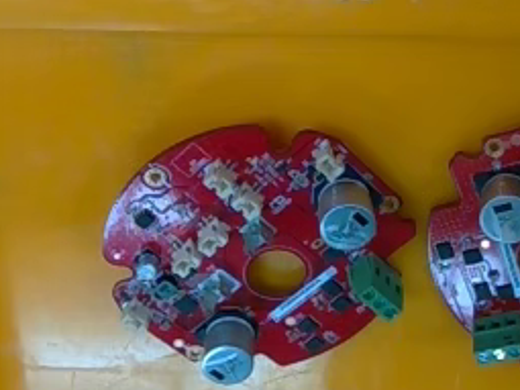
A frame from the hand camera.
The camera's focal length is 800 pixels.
Question: Width of the circuit board please. (Unit: cm)
Answer: 9.6 cm

